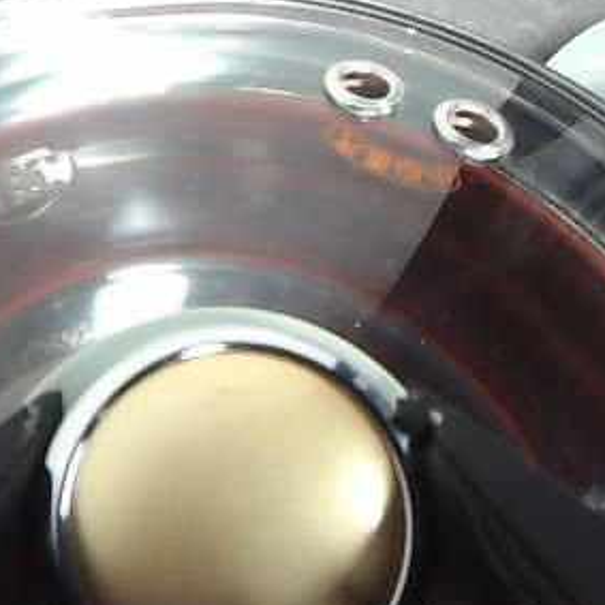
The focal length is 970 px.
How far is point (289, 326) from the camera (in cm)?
13.1
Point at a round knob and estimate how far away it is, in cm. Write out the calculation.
Location: (238, 522)
Edge pixels: (65, 526), (405, 526)
Apparent size = 405 - 65 = 340 px
Actual size ~ 4.0 cm
Depth = focal length * actual size / apparent size = 970 * 4.0 / 340 = 11.4 cm
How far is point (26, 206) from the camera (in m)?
0.20
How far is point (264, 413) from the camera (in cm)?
12.1
